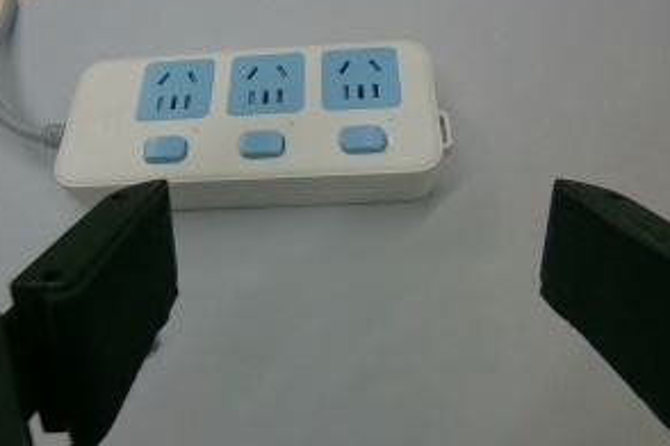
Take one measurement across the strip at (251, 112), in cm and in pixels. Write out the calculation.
Real size ~ 7.3 cm
Edge pixels: (250, 51), (255, 206)
Size in pixels = sqrt((255 - 250)**2 + (206 - 51)**2) = 155 px
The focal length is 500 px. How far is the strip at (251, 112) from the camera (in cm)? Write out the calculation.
Depth = focal length * real size / size in pixels = 500 * 7.3 / 155 = 23.5 cm
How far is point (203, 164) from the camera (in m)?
0.206
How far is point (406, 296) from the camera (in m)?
0.203
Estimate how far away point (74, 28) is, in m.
0.298
